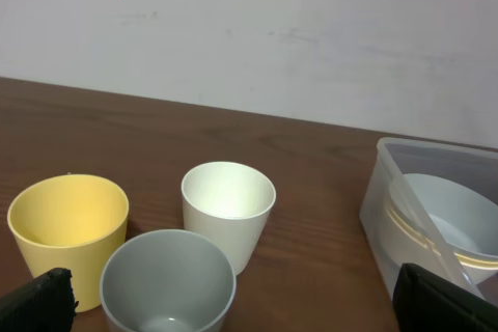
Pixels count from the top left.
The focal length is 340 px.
Q: Suppose the robot wants the grey cup at pixel (x=168, y=278) to leave its view as fast as possible. Should it rotate the camera right or left?
1) right 2) left
A: 1
Q: If I crop a thin strip at a time from the right side, which of the yellow cup at pixel (x=70, y=211) or the grey cup at pixel (x=168, y=278) stays in the picture longer?
1) the yellow cup 2) the grey cup
A: 1
Q: If this photo were rotated 180 degrees, which would then sit nearer the top edge, the yellow cup at pixel (x=70, y=211) or the grey cup at pixel (x=168, y=278)?
1) the grey cup 2) the yellow cup
A: 1
